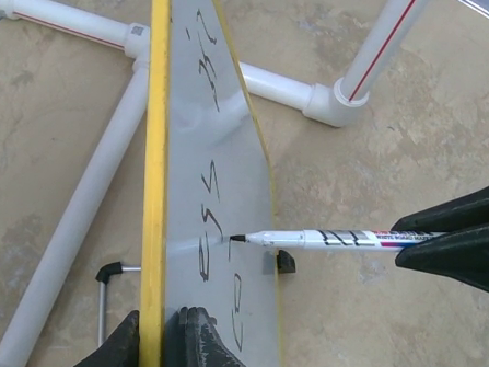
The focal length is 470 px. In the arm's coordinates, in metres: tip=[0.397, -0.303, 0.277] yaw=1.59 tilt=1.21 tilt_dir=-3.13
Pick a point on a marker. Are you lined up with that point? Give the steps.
Marker: pixel (314, 239)
Spot straight below the gripper: (169, 315)
Offset right in the image ≈ 0.069 m
Offset up in the image ≈ 0.054 m
Image right, in the arm's axes = (cos(yaw), sin(yaw)) = (cos(1.59), sin(1.59)) = (-0.019, 1.000)
Image up, in the arm's axes = (-sin(yaw), cos(yaw)) = (-1.000, -0.019)
Move = offset right * image right + offset up * image up = 0.069 * (-0.019, 1.000) + 0.054 * (-1.000, -0.019) = (-0.055, 0.068) m
New position = tip + move = (0.397, -0.303) + (-0.055, 0.068) = (0.342, -0.235) m
Distance to move = sqrt((-0.055)^2 + 0.068^2) = 0.087 m
Lined up (within 0.02 m)? 0.087 >= 0.02, so no
